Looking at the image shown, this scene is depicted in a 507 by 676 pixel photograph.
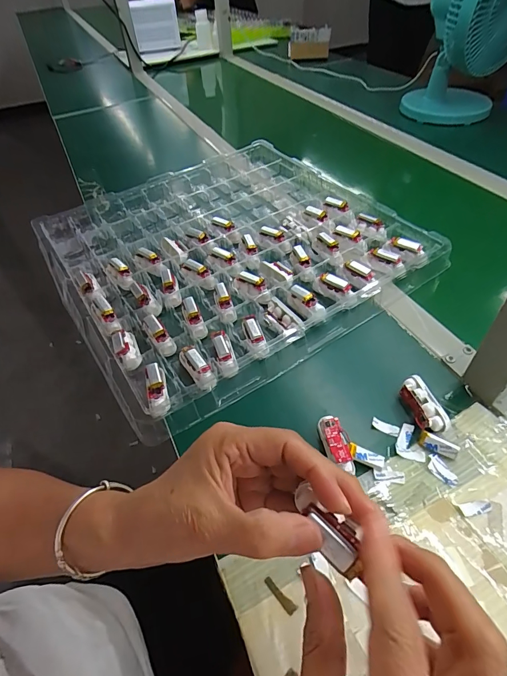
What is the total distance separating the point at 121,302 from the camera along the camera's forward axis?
1.663 ft

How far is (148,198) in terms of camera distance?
0.69m

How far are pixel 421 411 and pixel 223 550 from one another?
0.25 meters

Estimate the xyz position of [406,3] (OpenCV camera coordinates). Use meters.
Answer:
(0.756, -1.652, 1.845)

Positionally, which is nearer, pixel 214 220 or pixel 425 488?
pixel 425 488

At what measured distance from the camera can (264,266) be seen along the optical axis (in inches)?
20.56

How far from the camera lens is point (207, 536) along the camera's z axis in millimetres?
186

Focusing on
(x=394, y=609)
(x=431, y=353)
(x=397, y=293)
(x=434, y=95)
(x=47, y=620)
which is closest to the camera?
(x=394, y=609)

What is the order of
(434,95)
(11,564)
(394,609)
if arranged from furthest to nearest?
(434,95) → (11,564) → (394,609)

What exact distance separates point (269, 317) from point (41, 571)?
0.32 metres

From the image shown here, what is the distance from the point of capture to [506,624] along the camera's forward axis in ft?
0.87

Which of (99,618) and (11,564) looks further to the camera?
(99,618)

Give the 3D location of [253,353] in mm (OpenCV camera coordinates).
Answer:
(0, 17, 415)

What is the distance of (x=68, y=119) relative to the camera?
3.430 feet

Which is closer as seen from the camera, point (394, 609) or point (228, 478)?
point (394, 609)

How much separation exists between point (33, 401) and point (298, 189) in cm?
124.7

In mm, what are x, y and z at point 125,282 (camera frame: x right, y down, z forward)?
(-179, -77, 525)

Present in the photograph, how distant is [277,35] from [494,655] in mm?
1915

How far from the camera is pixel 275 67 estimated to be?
1.33 meters

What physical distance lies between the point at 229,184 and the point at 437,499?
1.950 feet

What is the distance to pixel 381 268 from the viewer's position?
0.51 m

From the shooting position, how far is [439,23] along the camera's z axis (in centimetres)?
77.6

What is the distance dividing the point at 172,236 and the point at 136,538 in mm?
484
